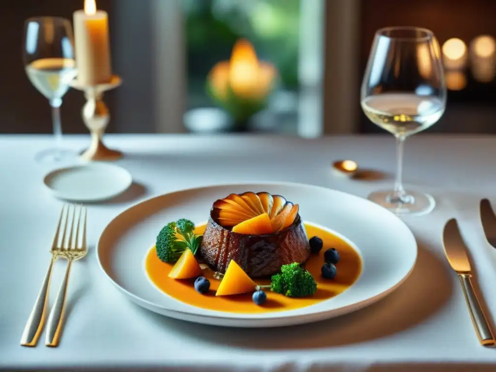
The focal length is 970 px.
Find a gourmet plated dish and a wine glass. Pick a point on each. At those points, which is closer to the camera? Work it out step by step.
Gourmet plated dish: at (252, 258), depth ~ 90.6 cm
Wine glass: at (403, 100), depth ~ 106.5 cm
Compare the depths: 90.6 < 106.5
Closer: gourmet plated dish
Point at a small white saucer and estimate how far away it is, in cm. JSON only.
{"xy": [87, 182], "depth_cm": 114.2}
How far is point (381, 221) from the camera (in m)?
1.007
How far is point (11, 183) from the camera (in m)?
1.156
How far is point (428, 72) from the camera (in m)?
1.039
